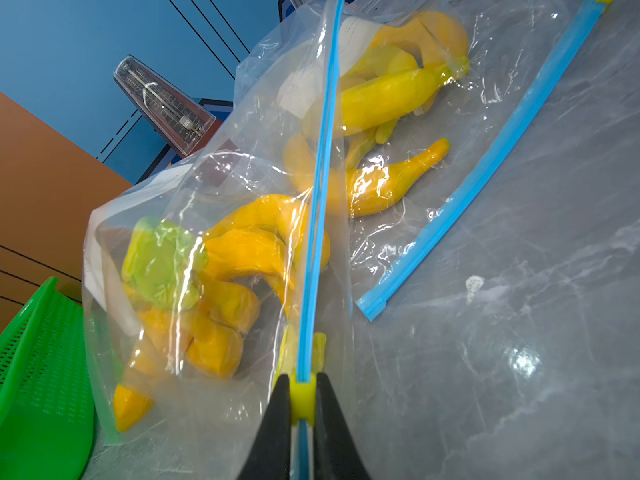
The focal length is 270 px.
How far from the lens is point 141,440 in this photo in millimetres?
233

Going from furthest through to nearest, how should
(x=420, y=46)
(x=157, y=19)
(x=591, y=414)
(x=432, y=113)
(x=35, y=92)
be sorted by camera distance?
(x=157, y=19) > (x=35, y=92) > (x=432, y=113) > (x=420, y=46) > (x=591, y=414)

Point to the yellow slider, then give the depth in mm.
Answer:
(301,399), 83 mm

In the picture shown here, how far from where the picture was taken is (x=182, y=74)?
0.550 meters

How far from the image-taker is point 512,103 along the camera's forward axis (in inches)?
7.44

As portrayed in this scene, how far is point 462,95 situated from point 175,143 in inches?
15.69

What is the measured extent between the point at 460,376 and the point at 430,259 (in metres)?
0.060

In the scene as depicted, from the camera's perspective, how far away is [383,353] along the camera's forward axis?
15.3 cm

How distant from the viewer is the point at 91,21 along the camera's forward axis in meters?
0.444

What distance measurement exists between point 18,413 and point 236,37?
70.1 cm

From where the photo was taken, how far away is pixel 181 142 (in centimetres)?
41.8

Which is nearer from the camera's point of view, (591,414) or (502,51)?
(591,414)

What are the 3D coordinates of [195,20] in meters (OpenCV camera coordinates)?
(-0.265, -0.435, 0.545)

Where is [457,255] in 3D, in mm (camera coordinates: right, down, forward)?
(77, 8, 157)

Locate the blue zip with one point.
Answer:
(317, 208)

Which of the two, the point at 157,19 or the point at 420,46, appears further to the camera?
the point at 157,19

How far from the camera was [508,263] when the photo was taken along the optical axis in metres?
0.141

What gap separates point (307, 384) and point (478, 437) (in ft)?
0.267

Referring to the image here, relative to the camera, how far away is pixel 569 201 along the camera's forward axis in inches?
5.49
